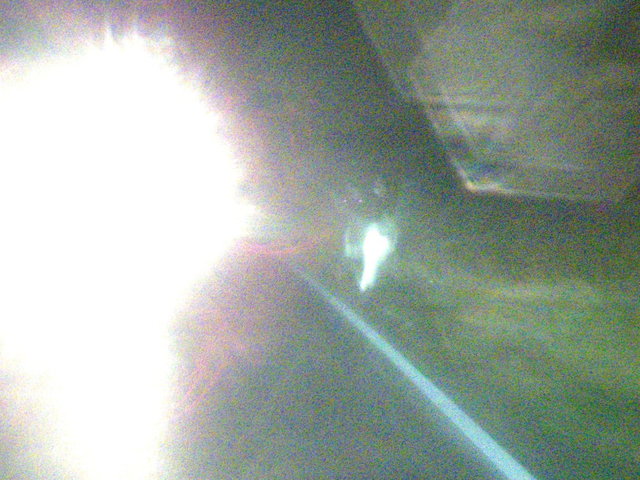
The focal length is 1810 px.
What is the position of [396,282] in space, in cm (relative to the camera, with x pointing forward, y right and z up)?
(2636, 110, -60)

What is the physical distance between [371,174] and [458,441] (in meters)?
45.9

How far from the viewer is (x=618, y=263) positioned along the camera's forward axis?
19.9 m

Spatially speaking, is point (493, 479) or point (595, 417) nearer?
point (493, 479)

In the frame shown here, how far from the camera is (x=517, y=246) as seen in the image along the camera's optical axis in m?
25.3

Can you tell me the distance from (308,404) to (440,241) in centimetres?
1793

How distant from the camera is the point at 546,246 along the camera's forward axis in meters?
24.4

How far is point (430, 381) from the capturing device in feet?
46.9

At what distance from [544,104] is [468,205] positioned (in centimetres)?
234

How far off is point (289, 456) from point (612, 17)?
1883 centimetres

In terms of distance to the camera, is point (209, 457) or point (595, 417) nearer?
point (209, 457)

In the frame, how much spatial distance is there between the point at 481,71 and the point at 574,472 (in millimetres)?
30949

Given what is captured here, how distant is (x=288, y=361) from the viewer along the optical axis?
15676mm

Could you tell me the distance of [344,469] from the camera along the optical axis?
32.2ft

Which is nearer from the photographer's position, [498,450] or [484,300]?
[498,450]

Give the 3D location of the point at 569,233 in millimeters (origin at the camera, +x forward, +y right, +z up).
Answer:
(23847, 3267, 81)

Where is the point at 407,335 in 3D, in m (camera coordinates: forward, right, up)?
(18.51, 0.89, -0.97)

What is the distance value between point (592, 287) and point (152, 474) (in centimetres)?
1020

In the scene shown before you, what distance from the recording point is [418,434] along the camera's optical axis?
1101 centimetres

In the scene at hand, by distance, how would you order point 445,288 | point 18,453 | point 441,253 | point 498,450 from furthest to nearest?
point 441,253, point 445,288, point 498,450, point 18,453

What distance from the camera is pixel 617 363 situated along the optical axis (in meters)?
15.8

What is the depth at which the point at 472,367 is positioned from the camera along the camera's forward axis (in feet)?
48.9

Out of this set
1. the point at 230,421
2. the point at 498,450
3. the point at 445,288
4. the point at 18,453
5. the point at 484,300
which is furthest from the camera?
the point at 445,288
